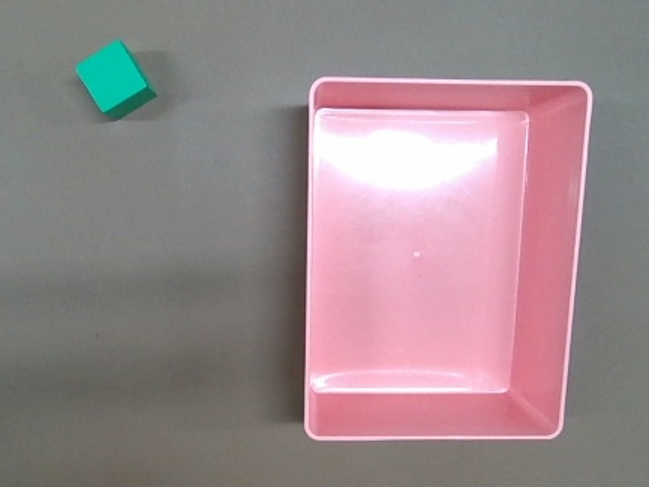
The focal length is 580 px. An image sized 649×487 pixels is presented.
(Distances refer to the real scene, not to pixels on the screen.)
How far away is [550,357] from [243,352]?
30.8 centimetres

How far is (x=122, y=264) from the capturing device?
592mm

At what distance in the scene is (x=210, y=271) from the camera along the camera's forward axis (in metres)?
0.60

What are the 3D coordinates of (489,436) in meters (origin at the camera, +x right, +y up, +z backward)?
(0.155, -0.182, -0.542)

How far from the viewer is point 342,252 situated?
0.61 metres

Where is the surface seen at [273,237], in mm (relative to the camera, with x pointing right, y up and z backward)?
(-54, 6, -603)

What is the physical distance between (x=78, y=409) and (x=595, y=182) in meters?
0.60

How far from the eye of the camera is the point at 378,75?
1.957ft

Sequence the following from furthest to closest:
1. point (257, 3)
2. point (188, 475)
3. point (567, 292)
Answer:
point (188, 475) > point (257, 3) > point (567, 292)

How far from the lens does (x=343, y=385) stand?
0.62 meters

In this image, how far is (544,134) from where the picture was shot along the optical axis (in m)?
0.59

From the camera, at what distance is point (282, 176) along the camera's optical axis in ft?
1.96

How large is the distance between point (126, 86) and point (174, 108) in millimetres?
62

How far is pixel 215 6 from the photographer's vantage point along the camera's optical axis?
578mm

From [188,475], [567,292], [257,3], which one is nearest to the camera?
[567,292]

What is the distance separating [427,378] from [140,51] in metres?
0.45

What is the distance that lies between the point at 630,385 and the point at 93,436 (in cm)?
59.5

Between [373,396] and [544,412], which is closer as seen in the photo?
[544,412]

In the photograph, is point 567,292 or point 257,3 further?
point 257,3

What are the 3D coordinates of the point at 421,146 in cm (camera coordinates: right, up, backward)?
(9.8, 9.8, -60.8)

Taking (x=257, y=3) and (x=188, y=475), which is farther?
(x=188, y=475)

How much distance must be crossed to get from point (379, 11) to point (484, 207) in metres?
0.22

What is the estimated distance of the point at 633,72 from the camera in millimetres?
617
